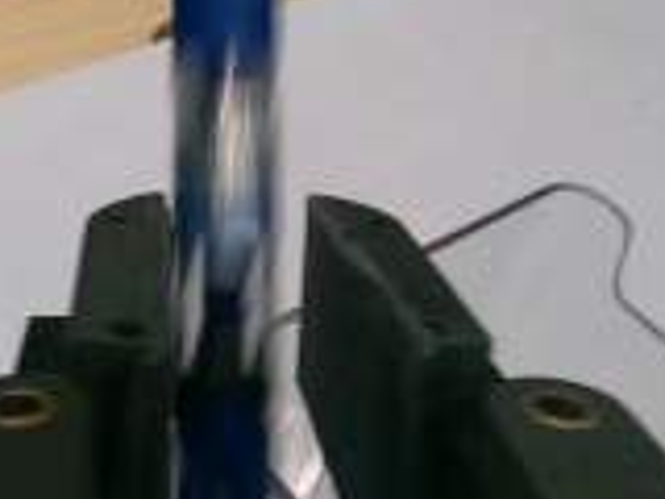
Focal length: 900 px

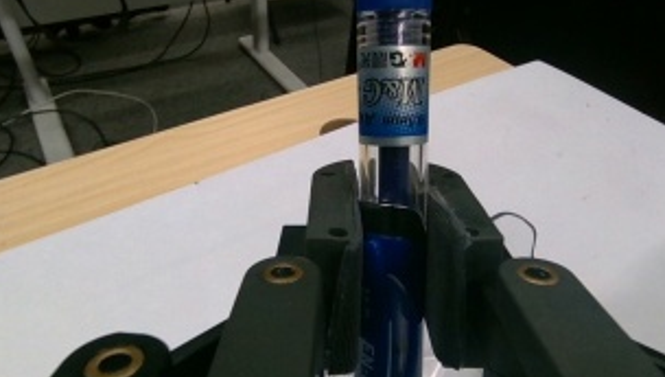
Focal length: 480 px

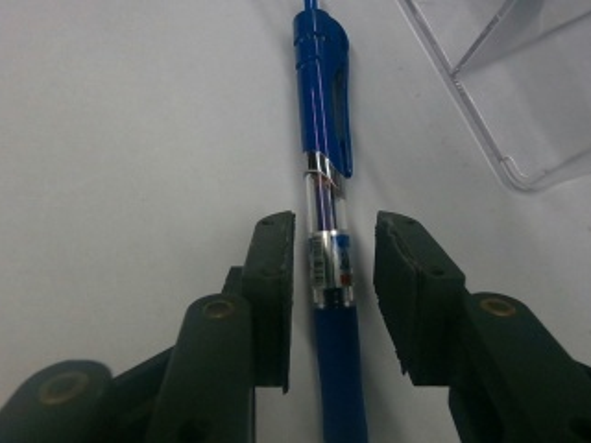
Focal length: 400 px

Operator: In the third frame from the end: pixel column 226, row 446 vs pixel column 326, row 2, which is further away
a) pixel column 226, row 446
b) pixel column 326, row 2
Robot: b) pixel column 326, row 2
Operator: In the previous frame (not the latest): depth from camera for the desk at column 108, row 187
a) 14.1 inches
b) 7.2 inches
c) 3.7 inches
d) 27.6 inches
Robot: a) 14.1 inches
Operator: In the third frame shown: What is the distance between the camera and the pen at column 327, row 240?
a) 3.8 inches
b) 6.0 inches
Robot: a) 3.8 inches
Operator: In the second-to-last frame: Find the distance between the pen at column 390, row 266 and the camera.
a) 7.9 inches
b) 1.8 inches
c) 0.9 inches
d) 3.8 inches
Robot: d) 3.8 inches
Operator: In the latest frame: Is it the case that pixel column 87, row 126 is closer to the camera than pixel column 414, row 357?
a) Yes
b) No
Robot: b) No
